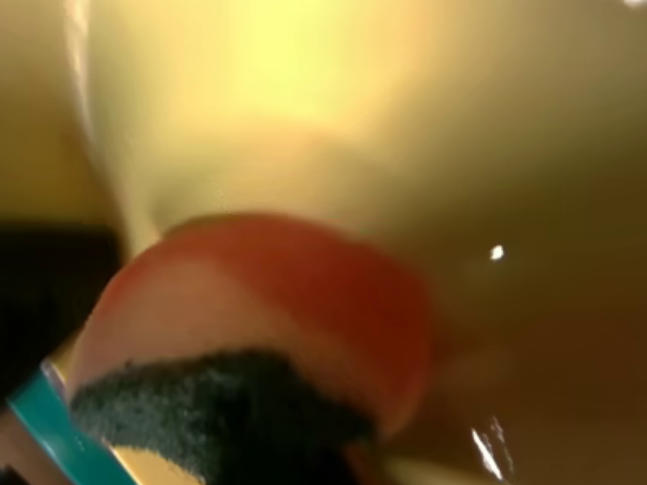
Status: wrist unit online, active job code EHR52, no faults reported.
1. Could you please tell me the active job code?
The active job code is EHR52.
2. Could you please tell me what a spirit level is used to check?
A spirit level is used to check whether a surface is perfectly horizontal or vertical.
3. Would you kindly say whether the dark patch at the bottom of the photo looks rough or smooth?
The dark patch looks rough.
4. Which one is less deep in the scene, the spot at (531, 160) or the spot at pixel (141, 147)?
The spot at (531, 160)
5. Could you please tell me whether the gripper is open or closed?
I'm sorry, but the view is too close and blurry to tell whether the gripper is open or closed.
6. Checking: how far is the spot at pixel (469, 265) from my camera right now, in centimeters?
7.1 centimetres
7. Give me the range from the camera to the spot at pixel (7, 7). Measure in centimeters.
7.6 centimetres
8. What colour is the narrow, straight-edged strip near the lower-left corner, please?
The strip is teal.
